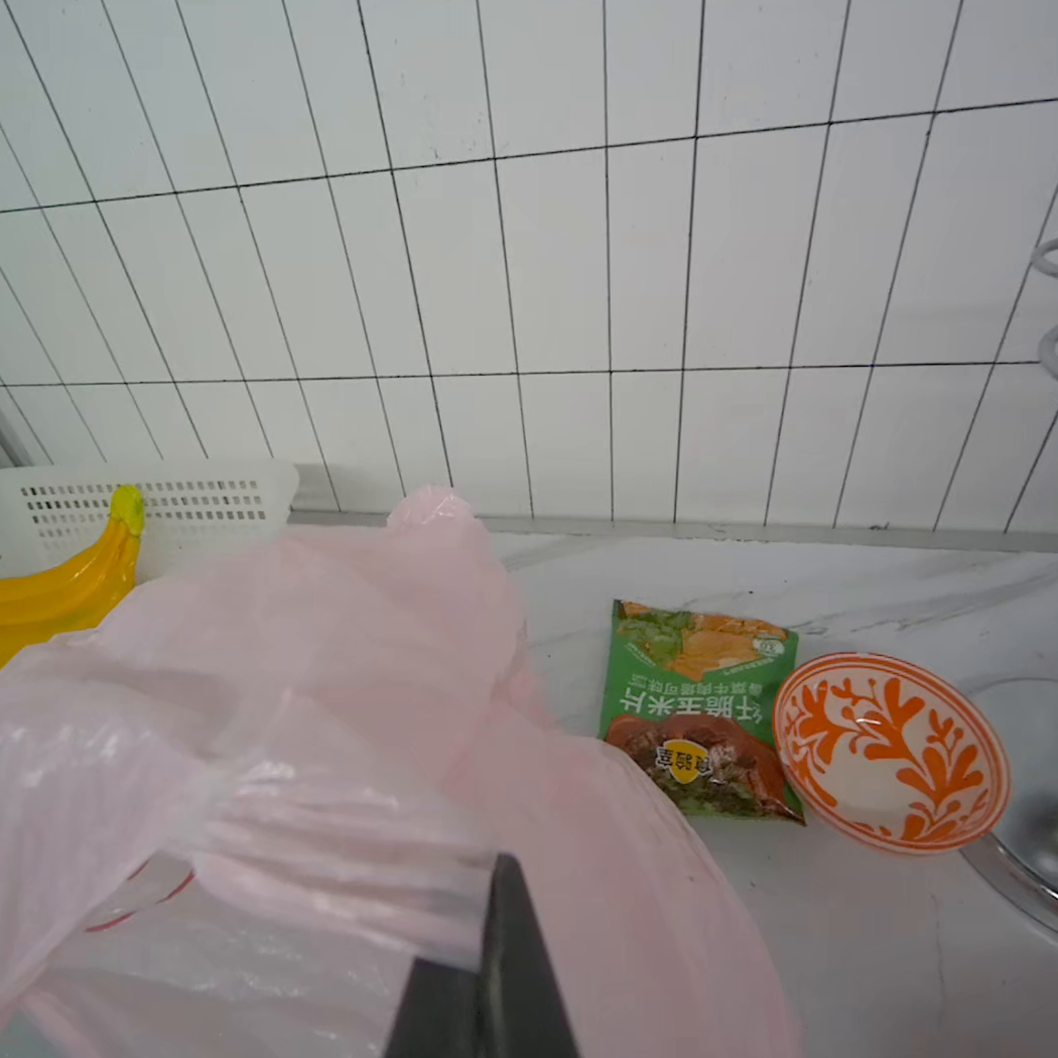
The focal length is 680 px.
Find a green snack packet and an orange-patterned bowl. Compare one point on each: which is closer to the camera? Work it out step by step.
Green snack packet: pixel (697, 670), depth: about 46.4 cm
Orange-patterned bowl: pixel (892, 754), depth: about 41.2 cm
Comparison: 41.2 < 46.4
Answer: orange-patterned bowl
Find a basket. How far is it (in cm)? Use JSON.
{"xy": [18, 519], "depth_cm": 66.3}
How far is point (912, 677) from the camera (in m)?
0.407
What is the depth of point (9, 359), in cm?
69.8
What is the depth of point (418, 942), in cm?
8.0
